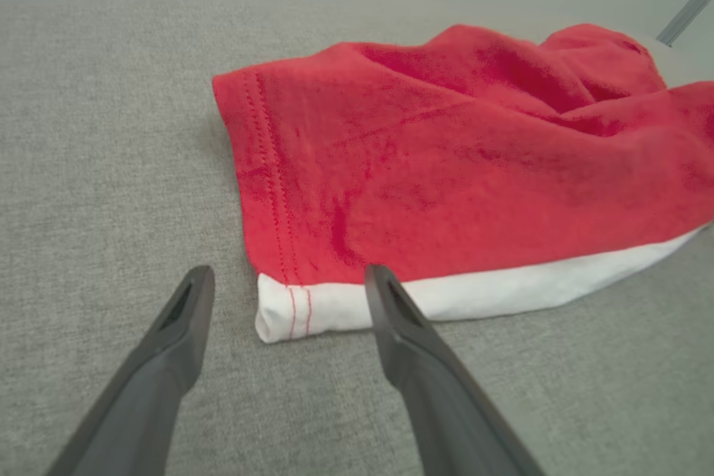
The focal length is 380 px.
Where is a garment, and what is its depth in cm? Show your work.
Position in the image: (492, 161)
Opposite edges: (491, 31), (534, 309)
Size in the image = √((534 - 491)² + (309 - 31)²) = 281 px
True size ≈ 11.6 cm
Distance from the camera = focal length × true size / size in the image = 380 × 11.6 / 281 = 15.7 cm
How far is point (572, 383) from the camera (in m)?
0.146
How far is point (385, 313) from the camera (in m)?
0.088
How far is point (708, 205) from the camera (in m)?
0.175
